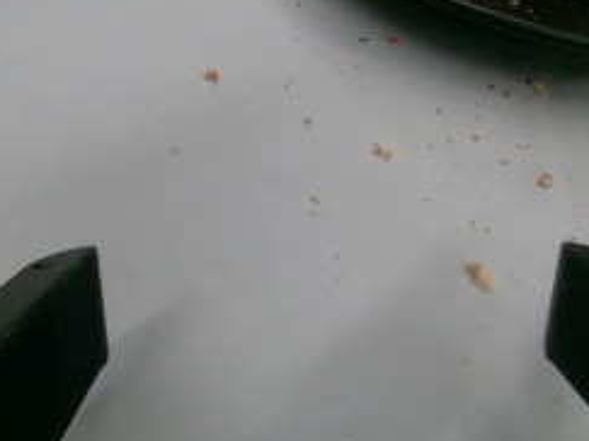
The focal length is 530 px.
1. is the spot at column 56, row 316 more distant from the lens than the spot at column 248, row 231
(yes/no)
no
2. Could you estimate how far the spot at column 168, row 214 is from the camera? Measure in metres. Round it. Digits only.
0.13
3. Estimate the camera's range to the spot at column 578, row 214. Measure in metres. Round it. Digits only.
0.14
